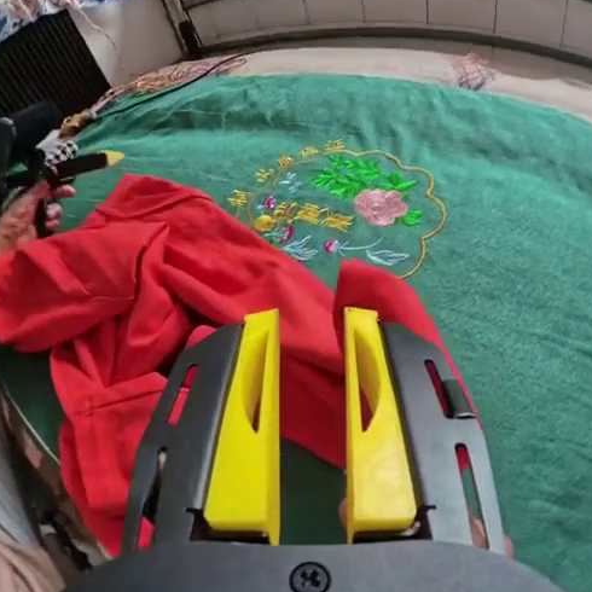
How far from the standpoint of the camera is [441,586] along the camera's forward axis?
0.038 m

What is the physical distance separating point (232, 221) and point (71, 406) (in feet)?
1.063

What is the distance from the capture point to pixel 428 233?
1.379ft

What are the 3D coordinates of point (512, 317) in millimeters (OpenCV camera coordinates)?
(241, 20, 331)

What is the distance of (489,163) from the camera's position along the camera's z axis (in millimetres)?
474

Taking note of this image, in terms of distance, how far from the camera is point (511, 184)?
43.6 cm

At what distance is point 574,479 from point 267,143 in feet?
2.346

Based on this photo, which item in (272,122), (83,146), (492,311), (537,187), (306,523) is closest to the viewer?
(306,523)

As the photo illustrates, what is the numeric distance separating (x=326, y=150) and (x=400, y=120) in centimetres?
15.2

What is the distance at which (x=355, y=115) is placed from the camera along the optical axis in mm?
603

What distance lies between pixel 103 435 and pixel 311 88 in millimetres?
759

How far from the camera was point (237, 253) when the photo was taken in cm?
44.0

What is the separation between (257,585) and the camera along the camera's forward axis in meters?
0.042

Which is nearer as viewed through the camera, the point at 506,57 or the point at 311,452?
the point at 311,452

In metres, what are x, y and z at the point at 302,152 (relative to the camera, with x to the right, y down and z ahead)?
(0.009, -0.261, 0.593)

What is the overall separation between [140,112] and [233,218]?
744 mm

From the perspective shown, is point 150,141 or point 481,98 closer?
point 481,98

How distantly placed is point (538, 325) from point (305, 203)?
36.5 cm

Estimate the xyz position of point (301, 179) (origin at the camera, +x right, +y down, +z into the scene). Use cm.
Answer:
(0.7, -19.4, 55.0)

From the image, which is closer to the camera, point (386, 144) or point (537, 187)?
point (537, 187)

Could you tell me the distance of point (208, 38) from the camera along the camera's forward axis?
5.186ft

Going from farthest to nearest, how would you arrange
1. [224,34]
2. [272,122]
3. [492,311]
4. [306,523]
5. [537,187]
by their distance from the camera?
[224,34] > [272,122] > [537,187] > [492,311] > [306,523]

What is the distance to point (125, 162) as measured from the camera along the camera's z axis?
766 millimetres
